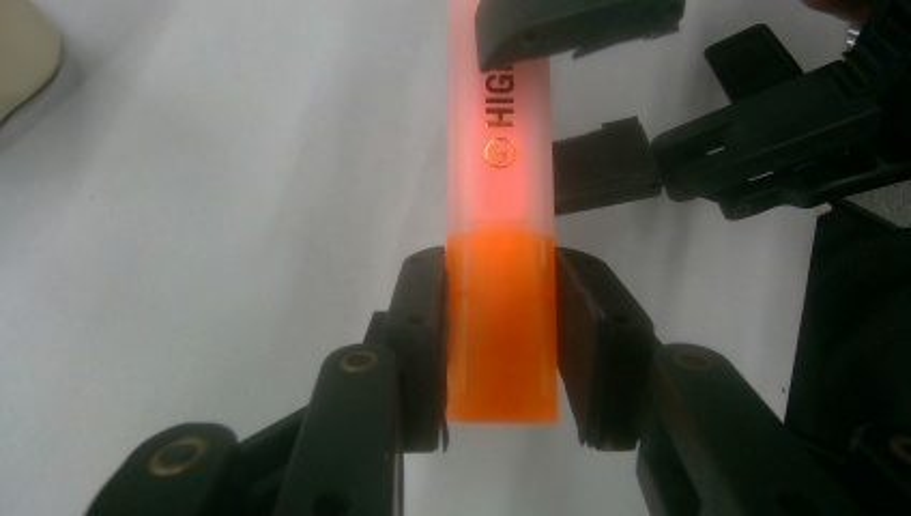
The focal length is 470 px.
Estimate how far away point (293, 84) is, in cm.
18.6
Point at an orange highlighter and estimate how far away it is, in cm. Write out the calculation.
Pixel: (501, 368)
Edges: (501, 69), (501, 422)
Size in the image = 422 − 69 = 353 px
Actual size ≈ 6.4 cm
Distance = focal length × actual size ÷ size in the image = 470 × 6.4 ÷ 353 = 8.5 cm
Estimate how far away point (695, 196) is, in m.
0.129
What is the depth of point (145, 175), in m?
0.171
